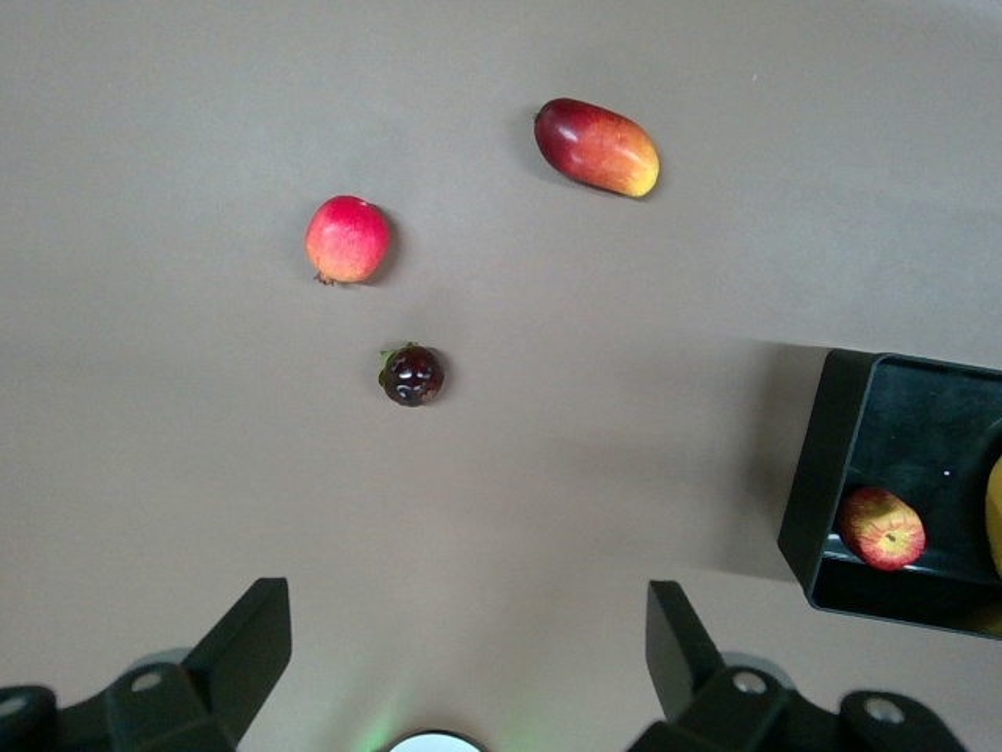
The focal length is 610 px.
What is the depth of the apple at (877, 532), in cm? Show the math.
True size ≈ 6.7 cm
Endpoints: (856, 554), (906, 504)
Size in pixels = √((906 - 856)² + (554 - 504)²) = 71 px
Depth = focal length · true size / size in pixels = 610 · 6.7 / 71 = 57.6 cm
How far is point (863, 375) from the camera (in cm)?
52.4
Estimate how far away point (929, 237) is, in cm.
58.3
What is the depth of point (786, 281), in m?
0.598
